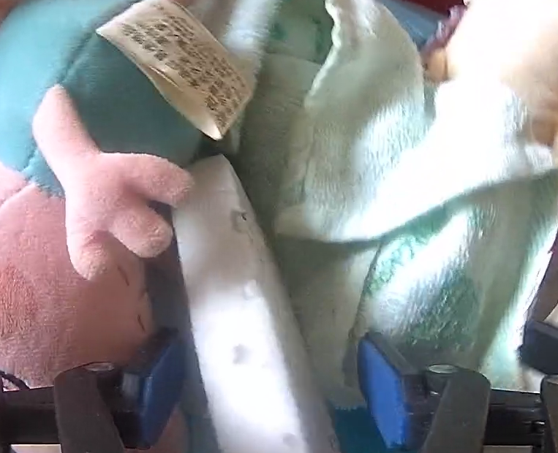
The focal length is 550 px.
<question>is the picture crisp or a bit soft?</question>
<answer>a bit soft and blurry</answer>
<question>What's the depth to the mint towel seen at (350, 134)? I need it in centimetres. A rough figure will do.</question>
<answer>17 centimetres</answer>
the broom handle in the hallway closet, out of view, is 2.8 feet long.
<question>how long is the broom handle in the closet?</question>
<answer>the broom handle is 2.8 feet long.</answer>
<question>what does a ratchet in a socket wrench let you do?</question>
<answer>it lets you keep turning a bolt one way without taking the wrench off between strokes.</answer>
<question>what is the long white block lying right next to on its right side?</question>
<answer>a pale green cloth</answer>
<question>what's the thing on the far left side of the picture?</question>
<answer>a pink and teal plush toy</answer>
